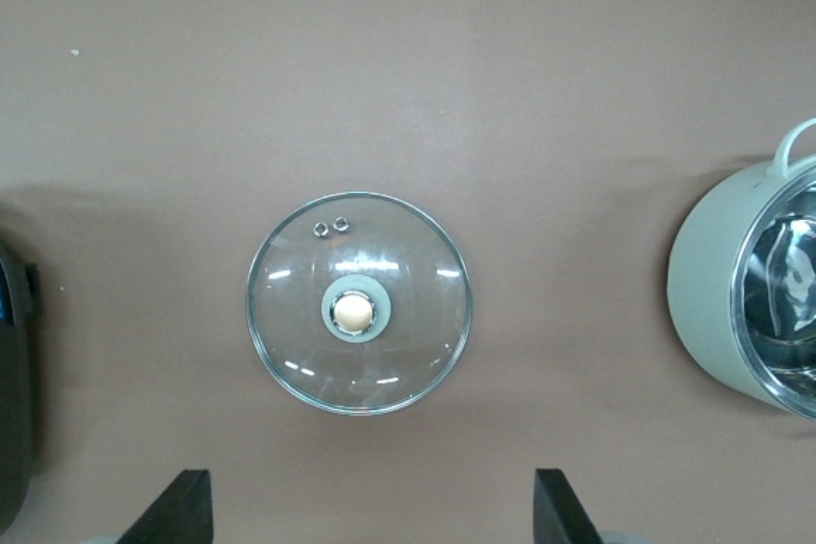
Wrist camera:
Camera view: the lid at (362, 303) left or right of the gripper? Left
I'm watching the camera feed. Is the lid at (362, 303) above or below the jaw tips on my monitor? Above
